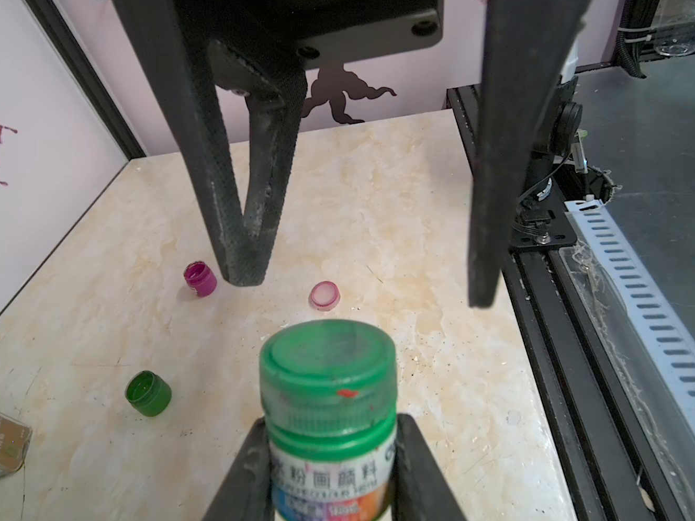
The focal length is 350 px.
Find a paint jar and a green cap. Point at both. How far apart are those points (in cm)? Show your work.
Paint jar: at (328, 362), depth ≈ 7.9 cm
Green cap: at (147, 393), depth ≈ 34.2 cm
Difference across the image ≈ 21.0 cm
Depth difference = 34.2 − 7.9 = 26.3 cm
Straight-line distance = √(difference across the image² + depth difference²) = √(21.0² + 26.3²) = 33.7 cm
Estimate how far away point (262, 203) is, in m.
0.12
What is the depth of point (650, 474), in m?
0.25
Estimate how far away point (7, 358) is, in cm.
46.2
